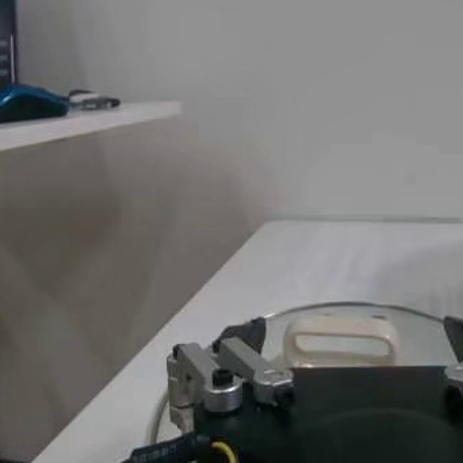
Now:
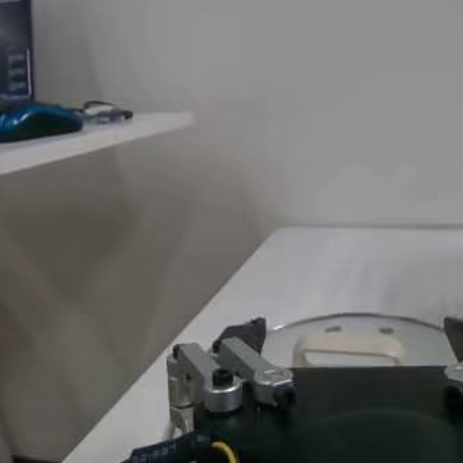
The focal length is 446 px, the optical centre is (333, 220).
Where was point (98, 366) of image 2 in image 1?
[81, 363]
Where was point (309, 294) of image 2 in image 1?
[299, 284]
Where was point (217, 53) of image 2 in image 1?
[206, 43]
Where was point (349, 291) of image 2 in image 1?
[340, 282]
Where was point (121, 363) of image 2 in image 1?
[105, 360]
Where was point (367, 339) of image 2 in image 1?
[360, 323]
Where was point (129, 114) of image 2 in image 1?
[116, 102]
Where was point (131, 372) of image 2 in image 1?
[116, 370]
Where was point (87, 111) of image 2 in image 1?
[72, 98]
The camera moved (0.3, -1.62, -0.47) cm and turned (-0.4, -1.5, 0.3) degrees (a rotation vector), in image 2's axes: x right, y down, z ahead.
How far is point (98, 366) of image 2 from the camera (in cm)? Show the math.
Match in image 1: (81, 363)
Lens distortion: small
Without the rotation = (81, 363) rotated by (0.4, 1.5, -0.3) degrees = (97, 359)
Shift in y = 359 - 366 = -7 px, too small to triangulate
Depth by eye ~ 102.1 cm
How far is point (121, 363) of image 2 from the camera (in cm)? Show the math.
Match in image 1: (105, 360)
Lens distortion: small
Without the rotation = (105, 360) rotated by (0.4, 1.5, -0.3) degrees = (121, 356)
Shift in y = 356 - 363 = -7 px, too small to triangulate
Depth by eye ~ 100.3 cm
